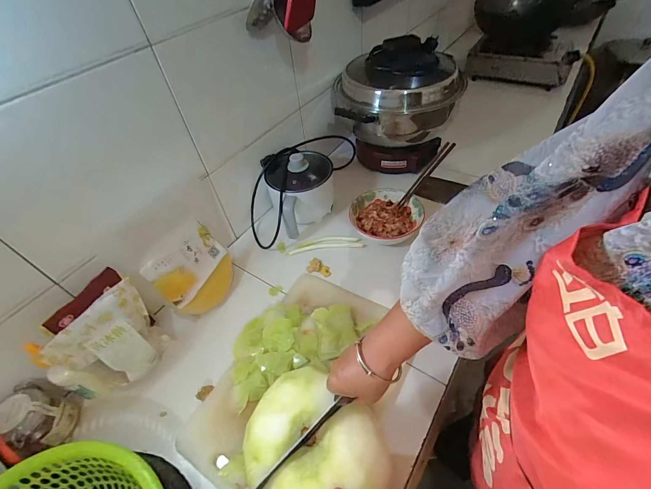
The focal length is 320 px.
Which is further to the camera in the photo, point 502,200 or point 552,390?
point 502,200

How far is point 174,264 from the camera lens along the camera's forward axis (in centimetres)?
60.5

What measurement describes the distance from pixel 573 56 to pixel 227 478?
5.380 ft

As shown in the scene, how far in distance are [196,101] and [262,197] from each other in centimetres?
32.5

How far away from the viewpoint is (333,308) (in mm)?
640

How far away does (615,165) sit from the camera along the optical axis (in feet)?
0.722

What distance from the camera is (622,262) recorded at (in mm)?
204

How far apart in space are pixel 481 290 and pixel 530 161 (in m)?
0.140

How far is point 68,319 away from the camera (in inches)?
20.09

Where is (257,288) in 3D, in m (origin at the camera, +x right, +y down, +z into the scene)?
(-0.155, 0.101, 0.722)

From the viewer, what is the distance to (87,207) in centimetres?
50.6

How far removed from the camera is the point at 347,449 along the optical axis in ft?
1.333

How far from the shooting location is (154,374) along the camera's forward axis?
0.612 m

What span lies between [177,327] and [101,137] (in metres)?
0.376

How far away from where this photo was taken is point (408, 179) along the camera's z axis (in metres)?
0.949

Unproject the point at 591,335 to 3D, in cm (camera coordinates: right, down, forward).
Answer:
(17.8, 6.1, 21.2)

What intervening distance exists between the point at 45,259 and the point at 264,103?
599mm

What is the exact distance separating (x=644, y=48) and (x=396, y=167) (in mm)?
1815

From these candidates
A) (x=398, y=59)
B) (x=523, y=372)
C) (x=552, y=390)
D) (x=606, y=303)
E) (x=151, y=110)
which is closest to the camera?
(x=606, y=303)

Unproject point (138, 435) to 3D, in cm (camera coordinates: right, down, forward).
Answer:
(-31.9, 32.4, 53.7)

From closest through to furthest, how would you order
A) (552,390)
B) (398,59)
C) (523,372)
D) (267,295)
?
(552,390) → (523,372) → (267,295) → (398,59)

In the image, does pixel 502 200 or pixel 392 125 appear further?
pixel 392 125

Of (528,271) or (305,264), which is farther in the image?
(305,264)
